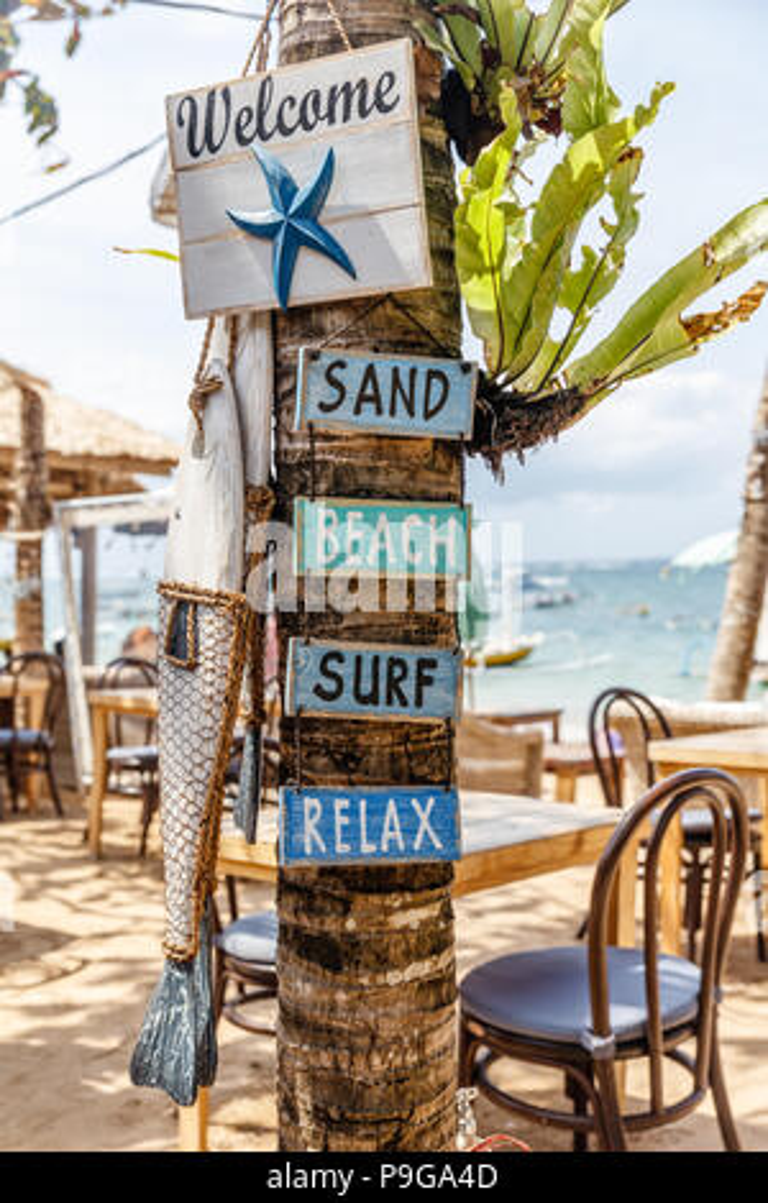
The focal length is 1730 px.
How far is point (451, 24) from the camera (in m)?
2.722
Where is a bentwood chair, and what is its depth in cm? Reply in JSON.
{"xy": [620, 989], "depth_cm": 377.7}
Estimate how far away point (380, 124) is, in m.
2.640
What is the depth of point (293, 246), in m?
2.669
